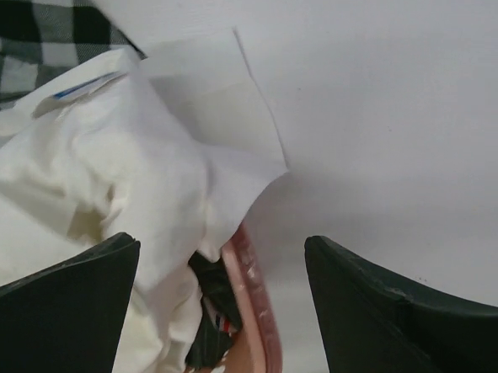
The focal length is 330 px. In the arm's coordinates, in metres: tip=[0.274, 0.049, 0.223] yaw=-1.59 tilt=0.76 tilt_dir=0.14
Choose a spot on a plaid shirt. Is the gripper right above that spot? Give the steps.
Plaid shirt: at (19, 43)
Where the gripper would land: (233, 220)
Gap right in the image ~ -0.251 m
Gap up in the image ~ 0.158 m
Image right, in the arm's axes = (cos(yaw), sin(yaw)) = (cos(-1.59), sin(-1.59)) = (-0.019, -1.000)
Image up, in the arm's axes = (-sin(yaw), cos(yaw)) = (1.000, -0.019)
Move = gap right * image right + gap up * image up = -0.251 * (-0.019, -1.000) + 0.158 * (1.000, -0.019) = (0.163, 0.248) m
Target = tip + move = (0.274, 0.049) + (0.163, 0.248) = (0.437, 0.297) m
Distance to move = sqrt(0.163**2 + 0.248**2) = 0.297 m
Lined up (within 0.02 m)? 0.297 >= 0.02, so no
